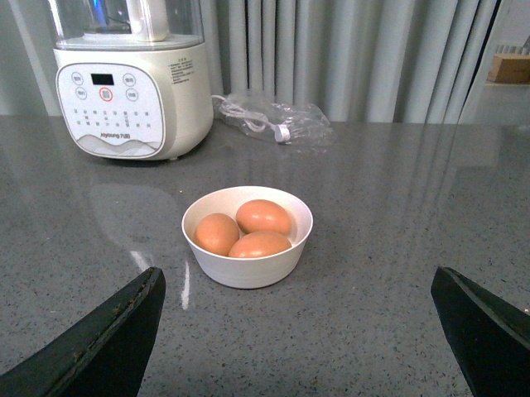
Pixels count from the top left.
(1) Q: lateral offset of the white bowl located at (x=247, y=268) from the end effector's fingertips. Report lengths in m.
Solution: left: 0.023 m
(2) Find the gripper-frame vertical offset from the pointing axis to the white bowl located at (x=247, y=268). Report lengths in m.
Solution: down: 0.106 m
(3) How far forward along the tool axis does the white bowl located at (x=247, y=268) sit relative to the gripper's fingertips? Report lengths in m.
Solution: roughly 0.124 m
